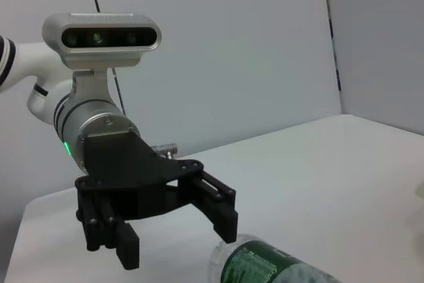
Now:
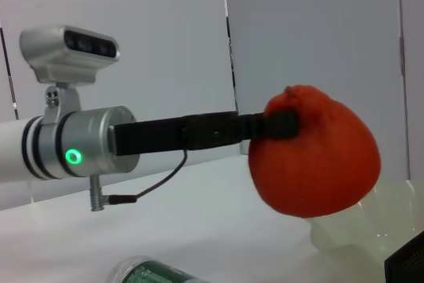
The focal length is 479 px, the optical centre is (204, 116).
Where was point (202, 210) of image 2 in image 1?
[302, 177]
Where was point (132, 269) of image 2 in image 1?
[236, 249]
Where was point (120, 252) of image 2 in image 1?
hidden
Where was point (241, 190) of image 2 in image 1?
[344, 154]
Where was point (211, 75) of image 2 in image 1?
[307, 31]
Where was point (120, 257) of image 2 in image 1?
hidden
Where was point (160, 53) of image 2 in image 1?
[252, 13]
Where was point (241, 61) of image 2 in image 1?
[340, 14]
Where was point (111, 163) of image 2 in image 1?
moved
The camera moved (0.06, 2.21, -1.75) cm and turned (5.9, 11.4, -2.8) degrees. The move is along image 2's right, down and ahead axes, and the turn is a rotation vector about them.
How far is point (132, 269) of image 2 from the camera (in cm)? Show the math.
Same point in image 1: (236, 249)
Lens distortion: small
Corrected for the turn = (236, 249) rotated by (-5.9, -11.4, 2.8) degrees = (132, 304)
Shift in y = 304 - 269 = 35 px
Pixels from centre = 304 - 116 = 188 px
Depth = (focal length × move down - pixels from centre × move ahead) / shift = (479 × 2.21 - 188 × (-1.75)) / 35 = (1058.59 - (-329)) / 35 = 1387.59 / 35 = 39.6 cm
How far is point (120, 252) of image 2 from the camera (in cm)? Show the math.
Same point in image 1: hidden, so can't triangulate
Depth by eye ≈ 57.4 cm
